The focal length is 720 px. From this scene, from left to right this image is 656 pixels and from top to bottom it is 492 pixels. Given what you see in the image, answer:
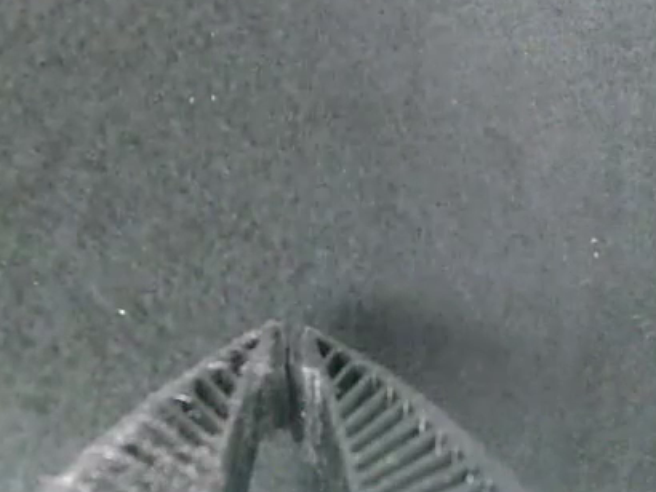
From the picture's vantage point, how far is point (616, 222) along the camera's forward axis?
5.79 inches

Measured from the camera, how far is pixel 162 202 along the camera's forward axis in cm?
13.8

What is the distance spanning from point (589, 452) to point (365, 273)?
0.055 m

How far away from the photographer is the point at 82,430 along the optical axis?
0.130 metres

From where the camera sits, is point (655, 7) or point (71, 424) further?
point (655, 7)

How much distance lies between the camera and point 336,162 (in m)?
0.143

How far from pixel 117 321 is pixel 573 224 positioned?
0.298 feet

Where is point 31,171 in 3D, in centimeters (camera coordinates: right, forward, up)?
(-5.5, 13.7, 1.4)

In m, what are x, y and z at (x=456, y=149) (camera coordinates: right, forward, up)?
(0.026, 0.146, 0.020)

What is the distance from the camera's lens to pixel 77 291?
13.4cm

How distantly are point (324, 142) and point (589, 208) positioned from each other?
0.182 feet

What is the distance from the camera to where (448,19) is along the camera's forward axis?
0.151 m

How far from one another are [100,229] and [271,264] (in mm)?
32

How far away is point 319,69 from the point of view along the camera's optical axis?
0.146 m

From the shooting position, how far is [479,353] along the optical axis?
140 mm

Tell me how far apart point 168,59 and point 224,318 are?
5.2cm

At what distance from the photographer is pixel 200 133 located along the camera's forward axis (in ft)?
0.463

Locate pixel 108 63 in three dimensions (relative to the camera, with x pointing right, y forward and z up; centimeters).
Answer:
(-4.2, 14.1, 3.5)

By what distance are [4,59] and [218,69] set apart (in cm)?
4.0
